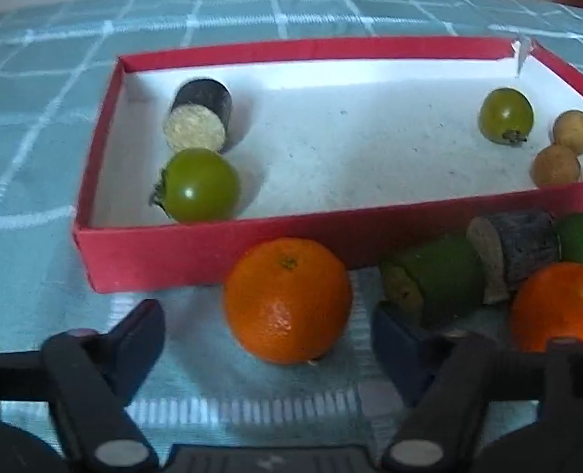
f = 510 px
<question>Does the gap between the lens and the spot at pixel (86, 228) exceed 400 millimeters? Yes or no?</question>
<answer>No.</answer>
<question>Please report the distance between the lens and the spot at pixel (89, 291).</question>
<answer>About 192 millimeters.</answer>
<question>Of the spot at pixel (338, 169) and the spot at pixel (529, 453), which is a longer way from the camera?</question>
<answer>The spot at pixel (338, 169).</answer>
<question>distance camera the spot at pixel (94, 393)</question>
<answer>About 77 millimeters.</answer>
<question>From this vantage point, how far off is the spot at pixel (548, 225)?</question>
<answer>About 180 millimeters.</answer>
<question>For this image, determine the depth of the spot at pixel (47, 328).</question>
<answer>About 175 millimeters.</answer>
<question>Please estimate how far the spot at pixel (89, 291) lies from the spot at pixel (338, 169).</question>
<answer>About 140 millimeters.</answer>
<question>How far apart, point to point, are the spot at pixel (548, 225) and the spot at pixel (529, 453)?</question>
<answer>About 143 millimeters.</answer>
